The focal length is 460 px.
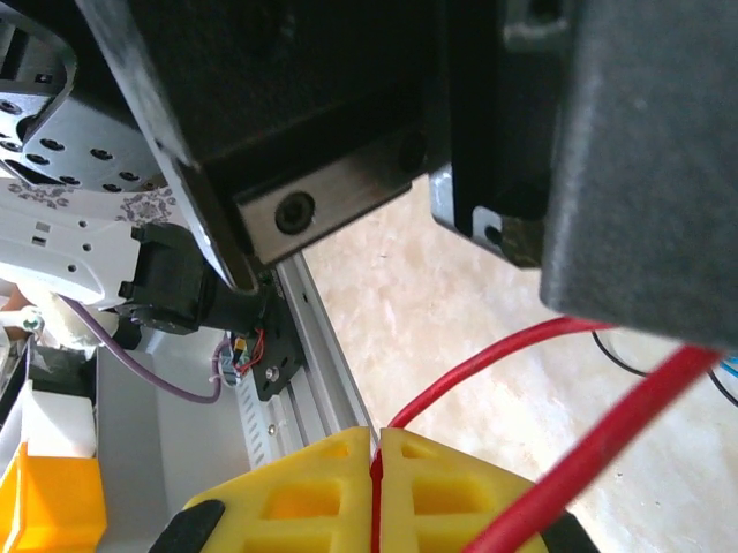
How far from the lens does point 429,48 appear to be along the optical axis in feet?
0.162

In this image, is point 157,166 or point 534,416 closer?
point 157,166

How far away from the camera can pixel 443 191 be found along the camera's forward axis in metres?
0.062

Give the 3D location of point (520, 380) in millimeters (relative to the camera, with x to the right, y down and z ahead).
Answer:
(81, 53, 243)

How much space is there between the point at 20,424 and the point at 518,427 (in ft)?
1.989

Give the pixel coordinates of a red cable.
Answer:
[480,361]

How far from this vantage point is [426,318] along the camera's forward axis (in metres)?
0.304

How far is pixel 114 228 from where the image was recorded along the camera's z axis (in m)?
0.351

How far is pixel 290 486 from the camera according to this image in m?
0.071

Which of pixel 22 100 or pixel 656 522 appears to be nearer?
pixel 22 100

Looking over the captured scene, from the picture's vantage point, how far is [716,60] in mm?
27

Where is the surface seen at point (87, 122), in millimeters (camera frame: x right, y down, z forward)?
(-78, -44, 124)

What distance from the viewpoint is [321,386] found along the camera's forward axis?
368 millimetres

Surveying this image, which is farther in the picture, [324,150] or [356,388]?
[356,388]

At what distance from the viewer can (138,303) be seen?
0.354 meters

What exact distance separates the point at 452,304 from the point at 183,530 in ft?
0.807

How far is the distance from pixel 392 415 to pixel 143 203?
1.801ft

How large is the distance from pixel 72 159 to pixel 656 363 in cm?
23.8
